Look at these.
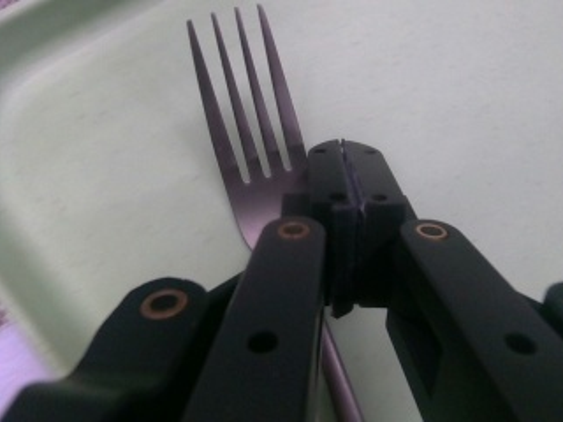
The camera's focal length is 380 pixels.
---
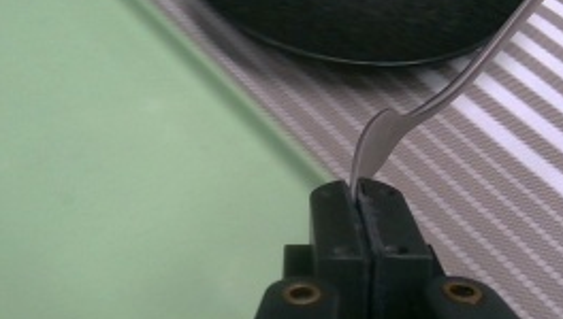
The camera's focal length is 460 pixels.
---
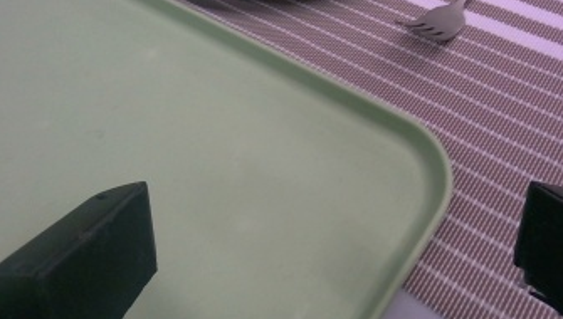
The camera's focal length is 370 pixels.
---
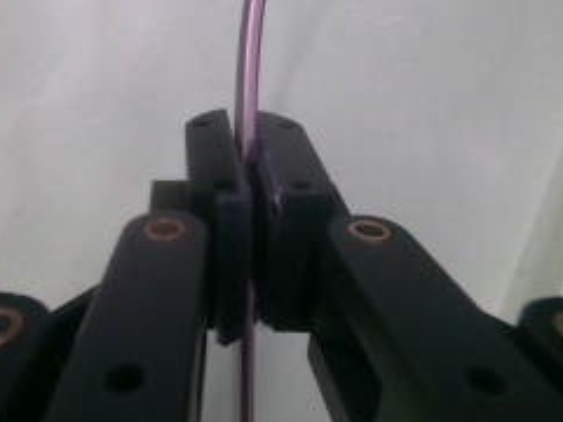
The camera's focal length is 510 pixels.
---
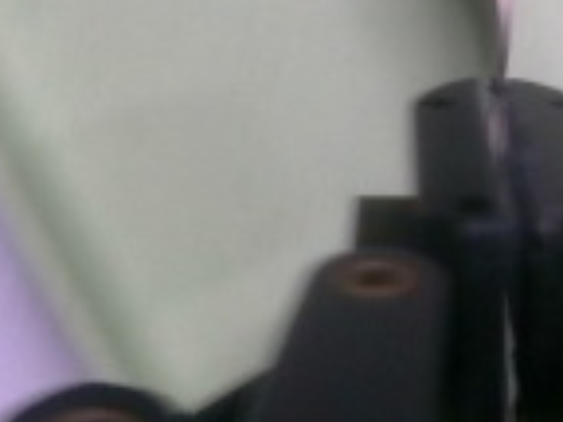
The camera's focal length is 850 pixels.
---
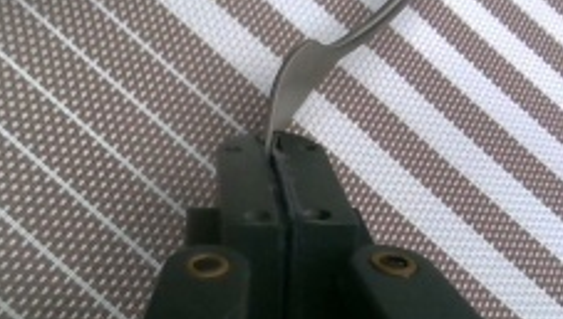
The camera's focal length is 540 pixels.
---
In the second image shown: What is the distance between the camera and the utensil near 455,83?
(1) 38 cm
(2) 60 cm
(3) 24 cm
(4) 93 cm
(3)

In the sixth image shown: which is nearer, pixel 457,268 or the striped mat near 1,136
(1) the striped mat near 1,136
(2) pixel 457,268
(1)

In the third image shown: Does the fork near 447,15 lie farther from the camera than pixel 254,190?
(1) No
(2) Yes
(2)

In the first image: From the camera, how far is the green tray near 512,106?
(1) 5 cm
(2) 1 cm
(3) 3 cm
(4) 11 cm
(4)

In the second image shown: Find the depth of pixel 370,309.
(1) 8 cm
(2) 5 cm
(1)

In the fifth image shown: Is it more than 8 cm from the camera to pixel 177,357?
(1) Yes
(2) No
(1)

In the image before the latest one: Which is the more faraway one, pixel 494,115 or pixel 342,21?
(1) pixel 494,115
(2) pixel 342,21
(2)

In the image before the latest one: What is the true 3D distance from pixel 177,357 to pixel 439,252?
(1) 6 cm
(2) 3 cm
(1)

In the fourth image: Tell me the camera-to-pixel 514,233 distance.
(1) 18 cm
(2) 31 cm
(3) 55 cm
(1)

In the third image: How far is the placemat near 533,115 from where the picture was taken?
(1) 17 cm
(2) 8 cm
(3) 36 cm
(1)

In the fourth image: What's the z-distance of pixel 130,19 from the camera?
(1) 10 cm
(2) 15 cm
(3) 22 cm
(2)

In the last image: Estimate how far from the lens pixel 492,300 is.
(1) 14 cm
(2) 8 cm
(1)

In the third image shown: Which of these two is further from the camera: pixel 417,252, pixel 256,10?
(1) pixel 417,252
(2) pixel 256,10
(2)

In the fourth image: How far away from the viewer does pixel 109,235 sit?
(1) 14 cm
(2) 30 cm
(1)

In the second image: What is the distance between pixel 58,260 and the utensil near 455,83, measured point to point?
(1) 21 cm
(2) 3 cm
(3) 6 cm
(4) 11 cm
(1)

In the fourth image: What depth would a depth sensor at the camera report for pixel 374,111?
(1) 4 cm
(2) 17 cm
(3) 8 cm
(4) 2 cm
(2)

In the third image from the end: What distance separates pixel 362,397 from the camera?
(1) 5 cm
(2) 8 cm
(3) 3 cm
(2)

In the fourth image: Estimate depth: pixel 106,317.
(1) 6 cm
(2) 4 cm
(1)

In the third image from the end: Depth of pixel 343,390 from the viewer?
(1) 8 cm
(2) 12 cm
(1)

